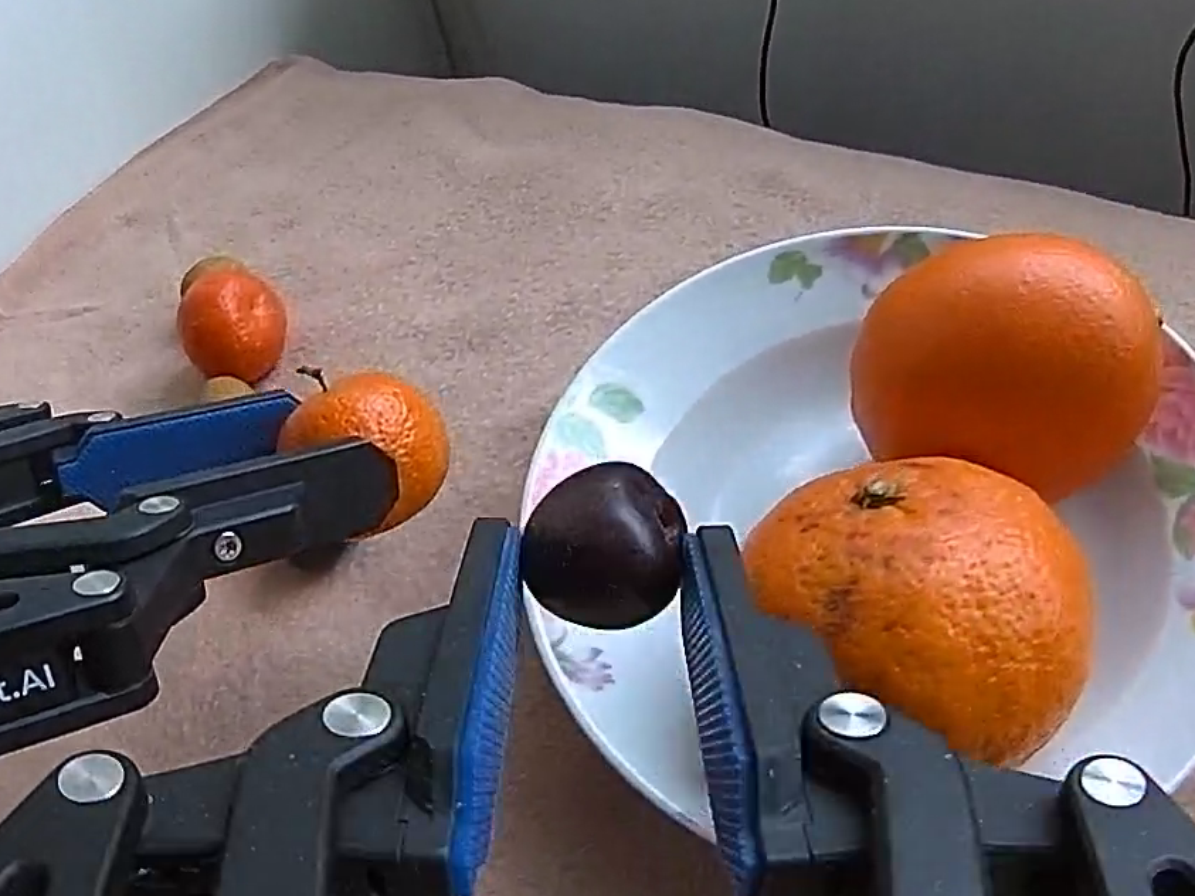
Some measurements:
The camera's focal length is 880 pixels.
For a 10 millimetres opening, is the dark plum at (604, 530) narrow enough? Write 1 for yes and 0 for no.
0
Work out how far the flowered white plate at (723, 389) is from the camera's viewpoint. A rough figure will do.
236 millimetres
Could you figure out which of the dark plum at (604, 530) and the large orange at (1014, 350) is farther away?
the large orange
